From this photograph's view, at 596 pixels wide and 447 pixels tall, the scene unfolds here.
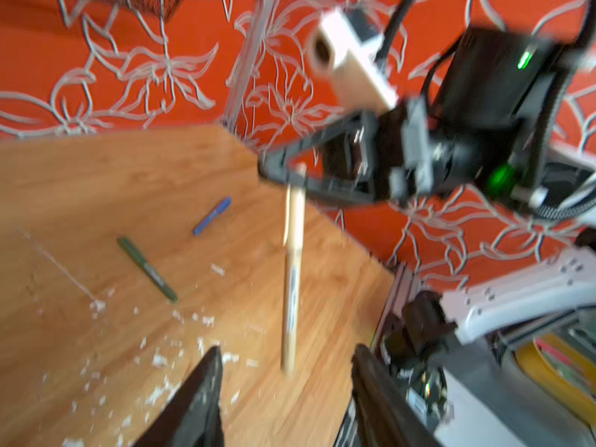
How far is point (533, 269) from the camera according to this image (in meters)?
0.38

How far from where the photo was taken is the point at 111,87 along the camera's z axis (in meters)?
0.53

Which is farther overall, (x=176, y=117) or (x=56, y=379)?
(x=176, y=117)

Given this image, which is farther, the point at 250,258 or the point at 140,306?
the point at 250,258

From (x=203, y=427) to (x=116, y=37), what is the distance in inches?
26.68

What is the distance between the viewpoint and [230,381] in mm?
346

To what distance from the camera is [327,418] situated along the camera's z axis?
1.227ft

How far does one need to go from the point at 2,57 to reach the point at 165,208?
0.34m

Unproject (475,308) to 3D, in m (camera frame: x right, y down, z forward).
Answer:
(0.261, 0.118, 0.390)

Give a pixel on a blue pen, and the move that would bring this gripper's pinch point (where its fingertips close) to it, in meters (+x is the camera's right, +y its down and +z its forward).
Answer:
(212,216), offset (-0.176, -0.062, 0.428)

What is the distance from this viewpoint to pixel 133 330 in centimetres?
32.9

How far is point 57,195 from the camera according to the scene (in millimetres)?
400

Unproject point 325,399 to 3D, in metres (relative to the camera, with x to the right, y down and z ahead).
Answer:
(0.039, 0.248, 0.391)

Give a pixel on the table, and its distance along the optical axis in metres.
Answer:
(20, 201), 0.366 metres

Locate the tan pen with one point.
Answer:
(292,271)

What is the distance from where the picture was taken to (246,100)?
33.18 inches

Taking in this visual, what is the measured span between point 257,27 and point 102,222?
668mm

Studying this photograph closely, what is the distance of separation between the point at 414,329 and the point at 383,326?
0.13 meters

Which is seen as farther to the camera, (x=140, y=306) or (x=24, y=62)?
(x=24, y=62)

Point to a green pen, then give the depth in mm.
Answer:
[147, 269], 382 mm

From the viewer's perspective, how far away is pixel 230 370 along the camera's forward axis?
1.161ft
